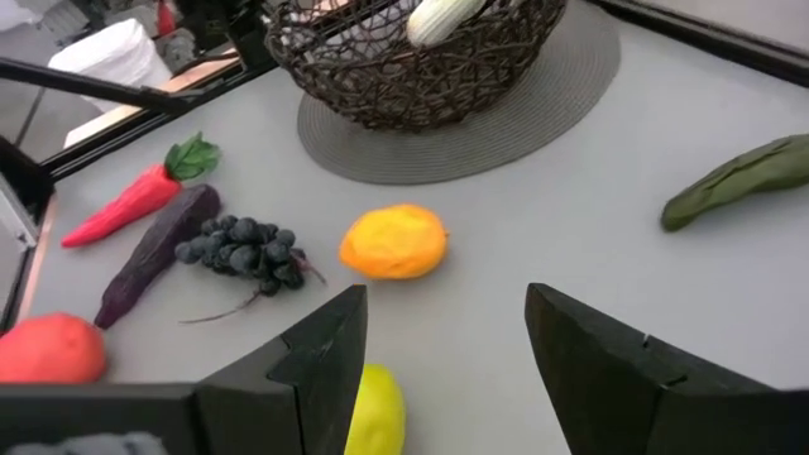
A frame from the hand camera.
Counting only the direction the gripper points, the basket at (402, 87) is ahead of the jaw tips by 0.255 metres.
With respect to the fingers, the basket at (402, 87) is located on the left.
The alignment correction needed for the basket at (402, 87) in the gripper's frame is 0.014 metres left and 0.046 metres up.
